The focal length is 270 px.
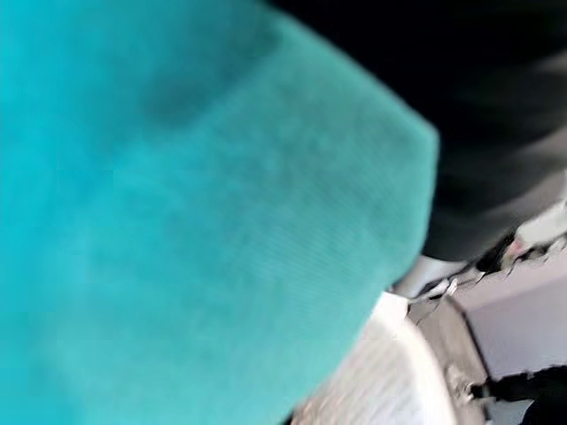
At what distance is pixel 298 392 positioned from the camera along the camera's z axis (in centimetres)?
6.6

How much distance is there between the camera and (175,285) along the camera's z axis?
0.052 metres

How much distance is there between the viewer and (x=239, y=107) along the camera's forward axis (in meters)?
0.063

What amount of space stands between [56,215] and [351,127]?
6.1 centimetres

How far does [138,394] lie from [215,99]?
0.064m

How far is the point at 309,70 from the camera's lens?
0.216ft

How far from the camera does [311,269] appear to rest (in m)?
0.066

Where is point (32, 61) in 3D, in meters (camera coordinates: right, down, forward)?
(-0.041, -0.025, 0.042)

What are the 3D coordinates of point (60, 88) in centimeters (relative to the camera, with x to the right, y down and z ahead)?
(-3.8, -2.2, 4.5)

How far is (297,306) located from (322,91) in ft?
0.179

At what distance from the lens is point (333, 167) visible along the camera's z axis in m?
0.062

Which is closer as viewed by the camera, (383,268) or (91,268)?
(91,268)

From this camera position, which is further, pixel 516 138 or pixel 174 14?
pixel 516 138

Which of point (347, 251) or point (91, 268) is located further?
point (347, 251)

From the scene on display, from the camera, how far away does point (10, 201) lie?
0.141 feet

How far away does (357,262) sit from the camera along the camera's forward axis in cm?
7.0

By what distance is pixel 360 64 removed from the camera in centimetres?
7.7

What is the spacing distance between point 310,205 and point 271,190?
10 mm

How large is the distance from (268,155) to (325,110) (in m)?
0.016

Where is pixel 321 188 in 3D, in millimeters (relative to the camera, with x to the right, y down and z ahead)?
(7, -8, 64)
